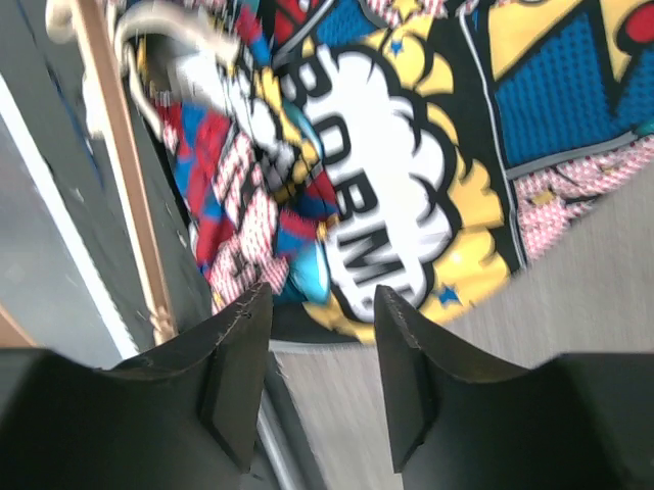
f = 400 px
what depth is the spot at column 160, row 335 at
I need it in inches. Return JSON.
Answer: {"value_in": 13.3}
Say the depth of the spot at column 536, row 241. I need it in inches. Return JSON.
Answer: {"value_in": 9.0}
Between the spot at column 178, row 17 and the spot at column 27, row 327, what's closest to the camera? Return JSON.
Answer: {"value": "spot at column 178, row 17"}
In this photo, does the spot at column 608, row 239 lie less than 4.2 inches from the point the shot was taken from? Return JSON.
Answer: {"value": false}
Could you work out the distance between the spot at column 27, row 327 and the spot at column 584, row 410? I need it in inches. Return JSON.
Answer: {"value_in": 19.9}
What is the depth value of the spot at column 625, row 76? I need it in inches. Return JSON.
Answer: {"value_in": 6.3}
